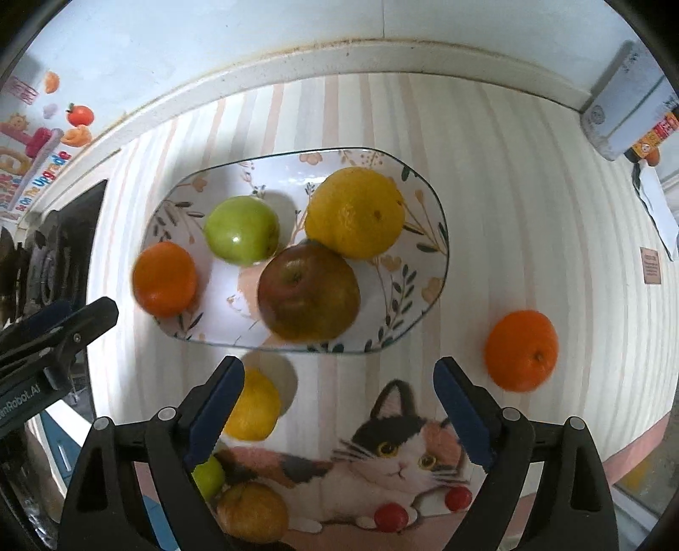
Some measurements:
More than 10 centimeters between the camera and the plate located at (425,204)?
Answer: Yes
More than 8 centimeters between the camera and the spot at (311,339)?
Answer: Yes
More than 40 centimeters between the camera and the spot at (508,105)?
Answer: No
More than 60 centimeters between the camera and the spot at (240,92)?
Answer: No
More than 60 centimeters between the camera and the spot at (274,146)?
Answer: No
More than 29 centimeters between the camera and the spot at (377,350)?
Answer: No
